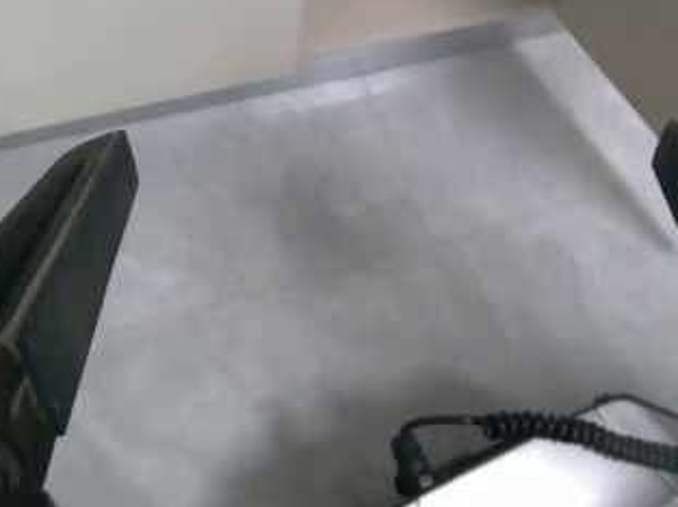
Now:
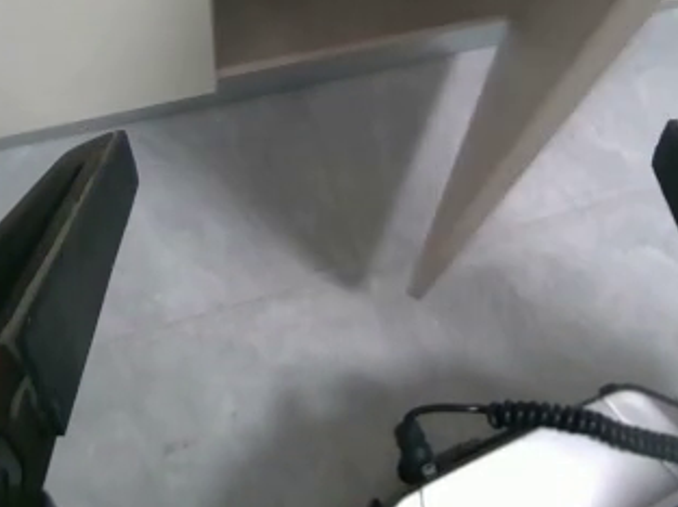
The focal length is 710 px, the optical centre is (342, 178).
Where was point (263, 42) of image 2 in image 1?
[339, 27]
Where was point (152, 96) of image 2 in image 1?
[239, 77]
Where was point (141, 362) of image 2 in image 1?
[231, 328]
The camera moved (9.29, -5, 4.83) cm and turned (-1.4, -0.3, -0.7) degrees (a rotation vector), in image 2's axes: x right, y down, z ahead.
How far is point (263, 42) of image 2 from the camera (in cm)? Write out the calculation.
Match in image 1: (339, 27)
Lens distortion: small
Corrected for the turn = (339, 27) rotated by (1.4, 0.3, 0.7) degrees = (345, 9)
Parallax in x = 345 - 263 = 82 px
Pixels from centre = 345 - 342 = 3 px
Depth = (focal length * move right - pixels from centre * move ahead) / parallax = (710 * 9.29 - 3 * 4.83) / 82 = (6595.9 - 14.49) / 82 = 6581.41 / 82 = 80.3 cm
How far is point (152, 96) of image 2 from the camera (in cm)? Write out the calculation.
Match in image 1: (239, 77)
Lens distortion: small
Corrected for the turn = (239, 77) rotated by (1.4, 0.3, 0.7) degrees = (244, 58)
Parallax in x = 244 - 152 = 92 px
Pixels from centre = 244 - 342 = -98 px
Depth = (focal length * move right - pixels from centre * move ahead) / parallax = (710 * 9.29 - (-98) * 4.83) / 92 = (6595.9 - (-473.34)) / 92 = 7069.24 / 92 = 76.8 cm
